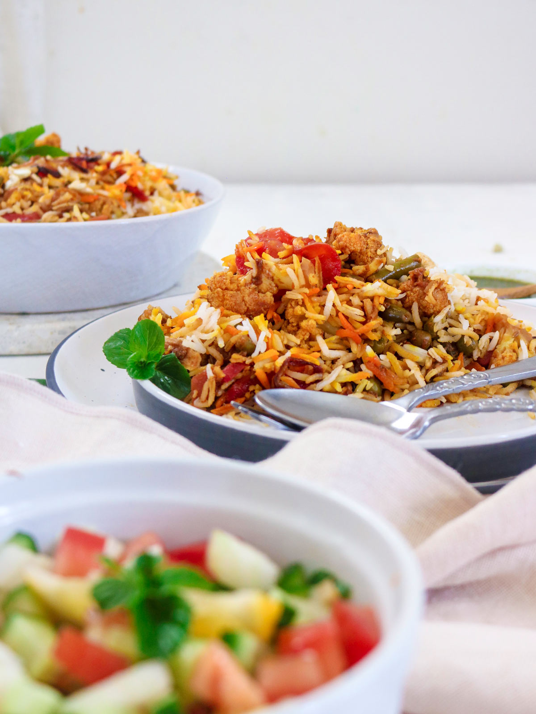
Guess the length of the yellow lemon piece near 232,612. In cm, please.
Around 2.3 cm.

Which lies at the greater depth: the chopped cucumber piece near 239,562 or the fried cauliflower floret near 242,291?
The fried cauliflower floret.

